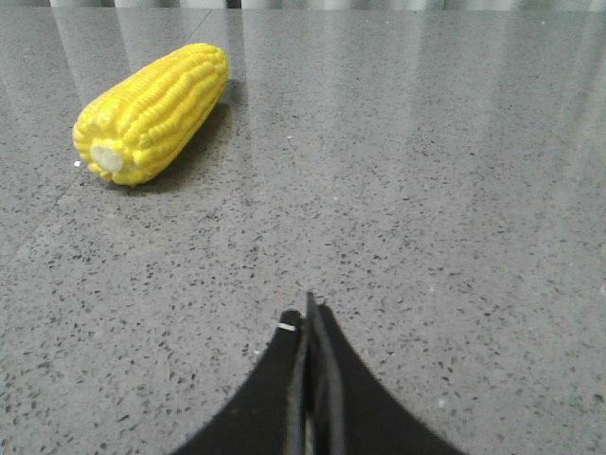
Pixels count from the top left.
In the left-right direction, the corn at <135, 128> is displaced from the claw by 8.6 centimeters left.
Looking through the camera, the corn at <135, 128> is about 23.5 centimeters away.
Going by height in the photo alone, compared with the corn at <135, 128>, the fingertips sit lower.
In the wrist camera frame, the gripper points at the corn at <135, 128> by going up.
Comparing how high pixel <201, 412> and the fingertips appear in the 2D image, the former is lower.
